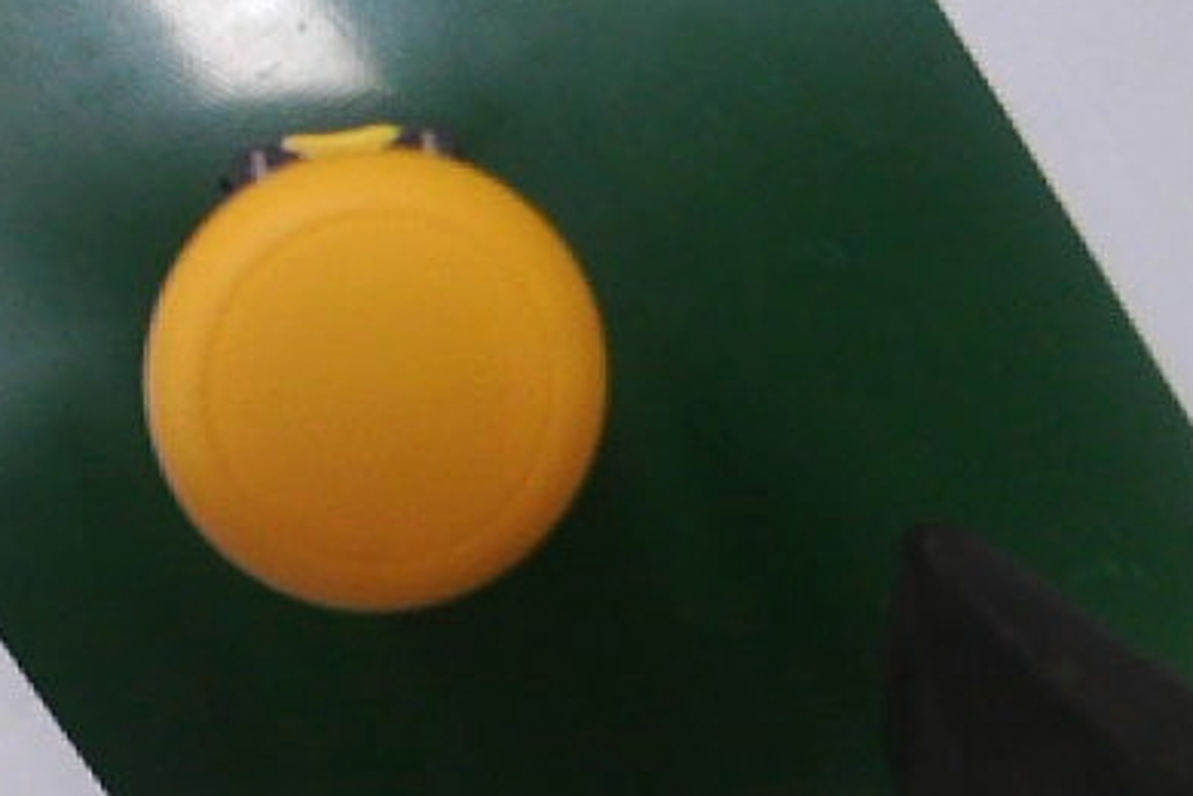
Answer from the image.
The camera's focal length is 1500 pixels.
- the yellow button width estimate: 44 mm
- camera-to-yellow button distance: 140 mm
